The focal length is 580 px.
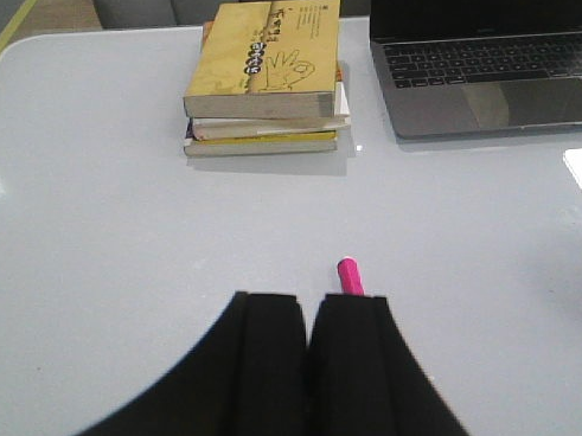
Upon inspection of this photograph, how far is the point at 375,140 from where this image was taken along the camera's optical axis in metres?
0.595

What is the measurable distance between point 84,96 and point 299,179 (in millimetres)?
299

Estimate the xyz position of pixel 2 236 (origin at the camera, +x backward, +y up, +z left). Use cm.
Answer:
(-52.1, -1.6, 25.1)

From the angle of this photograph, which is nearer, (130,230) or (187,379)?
(187,379)

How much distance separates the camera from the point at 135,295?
0.462 metres

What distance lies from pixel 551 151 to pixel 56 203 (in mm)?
476

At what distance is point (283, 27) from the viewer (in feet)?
2.120

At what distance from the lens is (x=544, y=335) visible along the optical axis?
0.413m

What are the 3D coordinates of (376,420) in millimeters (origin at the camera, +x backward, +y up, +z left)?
(-78, -27, -11)

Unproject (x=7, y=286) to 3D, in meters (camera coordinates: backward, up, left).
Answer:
(-0.477, -0.054, 0.226)

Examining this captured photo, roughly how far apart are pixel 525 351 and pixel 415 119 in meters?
0.281

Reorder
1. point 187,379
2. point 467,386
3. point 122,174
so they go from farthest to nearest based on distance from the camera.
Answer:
point 122,174, point 467,386, point 187,379

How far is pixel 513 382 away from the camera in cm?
38.9

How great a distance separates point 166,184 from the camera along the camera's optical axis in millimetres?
562

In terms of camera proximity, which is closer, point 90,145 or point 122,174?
point 122,174

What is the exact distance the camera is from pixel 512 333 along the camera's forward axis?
41.6cm

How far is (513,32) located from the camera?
73.1 centimetres

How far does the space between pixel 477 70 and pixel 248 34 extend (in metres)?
0.266

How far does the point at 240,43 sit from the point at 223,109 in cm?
10.6

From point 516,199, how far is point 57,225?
1.346ft

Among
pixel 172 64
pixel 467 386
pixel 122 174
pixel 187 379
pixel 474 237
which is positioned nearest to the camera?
pixel 187 379

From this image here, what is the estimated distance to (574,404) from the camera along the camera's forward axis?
0.375 m

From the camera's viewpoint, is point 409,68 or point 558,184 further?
point 409,68
